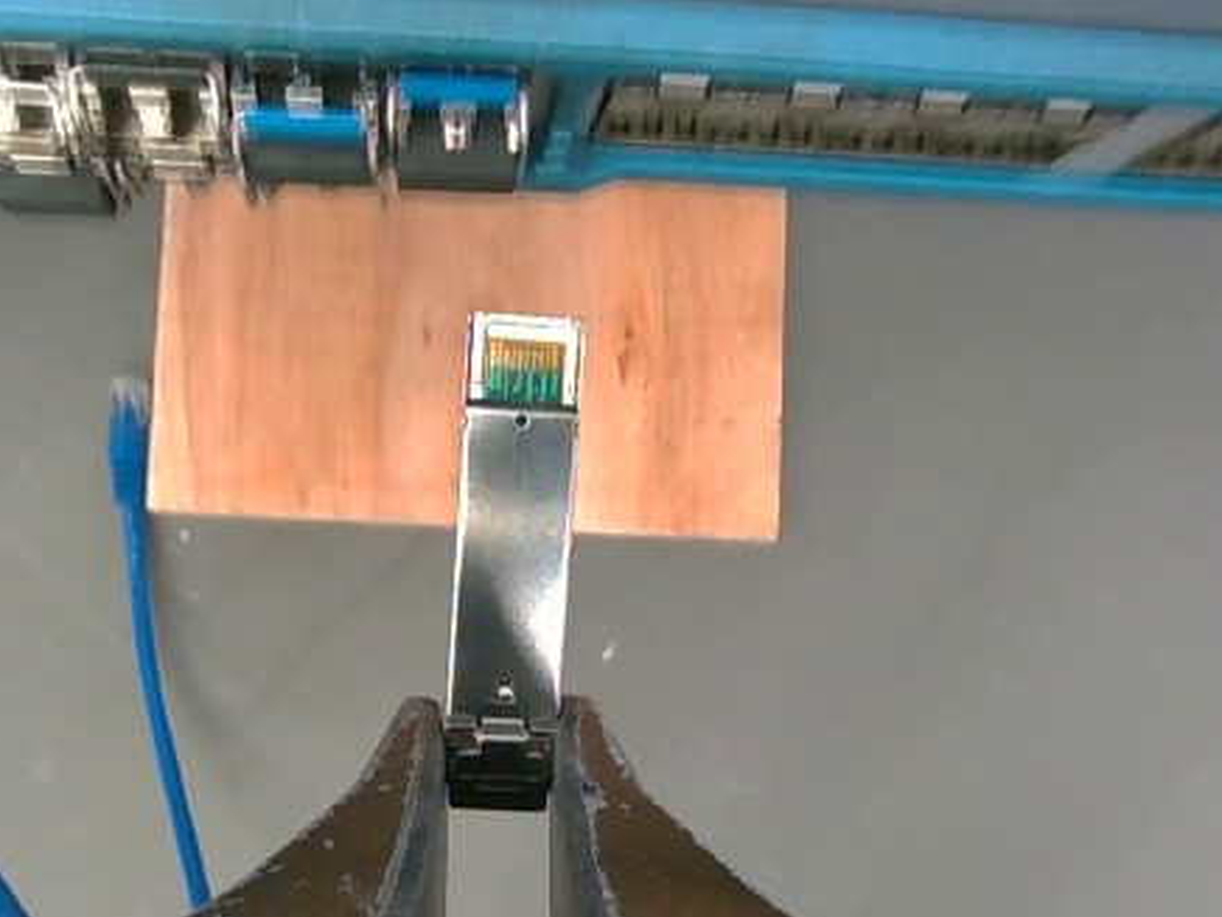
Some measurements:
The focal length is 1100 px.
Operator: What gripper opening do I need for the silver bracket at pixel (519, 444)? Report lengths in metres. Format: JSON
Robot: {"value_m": 0.013}
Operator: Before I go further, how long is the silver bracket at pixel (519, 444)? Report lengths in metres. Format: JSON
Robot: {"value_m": 0.059}
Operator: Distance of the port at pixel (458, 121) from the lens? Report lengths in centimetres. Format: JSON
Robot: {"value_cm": 10.3}
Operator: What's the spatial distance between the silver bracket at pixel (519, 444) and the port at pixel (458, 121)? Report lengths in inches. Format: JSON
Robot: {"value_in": 1.5}
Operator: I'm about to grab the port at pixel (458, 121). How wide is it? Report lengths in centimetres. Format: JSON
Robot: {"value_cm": 1.3}
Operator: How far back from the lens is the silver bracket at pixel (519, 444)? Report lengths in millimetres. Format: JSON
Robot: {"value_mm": 129}
